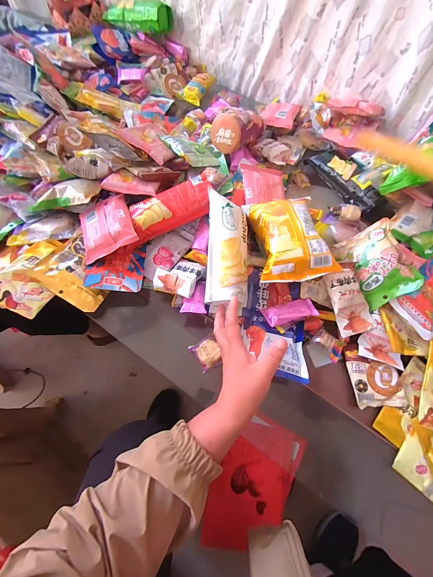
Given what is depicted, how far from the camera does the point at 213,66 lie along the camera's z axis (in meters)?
0.76

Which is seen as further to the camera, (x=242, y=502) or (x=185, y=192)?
(x=242, y=502)

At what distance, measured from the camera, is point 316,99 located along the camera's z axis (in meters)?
0.66

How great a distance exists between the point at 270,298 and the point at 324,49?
2.061 feet

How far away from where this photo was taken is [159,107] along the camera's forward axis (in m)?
0.69

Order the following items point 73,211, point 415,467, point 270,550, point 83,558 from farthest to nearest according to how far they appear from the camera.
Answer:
1. point 73,211
2. point 415,467
3. point 270,550
4. point 83,558

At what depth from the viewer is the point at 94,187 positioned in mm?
483

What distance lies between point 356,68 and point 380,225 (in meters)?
0.41

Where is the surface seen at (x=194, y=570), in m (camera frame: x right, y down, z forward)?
(-0.060, 0.756, 0.652)

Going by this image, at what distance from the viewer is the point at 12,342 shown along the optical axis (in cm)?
91.6

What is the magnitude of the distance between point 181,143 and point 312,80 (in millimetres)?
420

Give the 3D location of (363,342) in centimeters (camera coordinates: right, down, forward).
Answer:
(27.2, 9.9, 44.8)

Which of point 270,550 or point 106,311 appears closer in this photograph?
point 270,550

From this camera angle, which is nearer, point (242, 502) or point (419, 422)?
point (419, 422)

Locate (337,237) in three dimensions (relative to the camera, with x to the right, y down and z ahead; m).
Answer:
(0.276, -0.116, 0.552)

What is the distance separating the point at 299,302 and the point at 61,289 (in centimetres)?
44.2

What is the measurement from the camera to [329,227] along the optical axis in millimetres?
561

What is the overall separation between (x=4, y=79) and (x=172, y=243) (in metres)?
0.53

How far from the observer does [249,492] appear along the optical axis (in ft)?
2.03

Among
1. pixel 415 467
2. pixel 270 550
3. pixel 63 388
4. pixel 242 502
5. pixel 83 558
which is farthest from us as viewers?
pixel 63 388

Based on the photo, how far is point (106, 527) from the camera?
25.7cm

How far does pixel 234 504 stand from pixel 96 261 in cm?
66.3

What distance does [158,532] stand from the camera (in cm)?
27.4
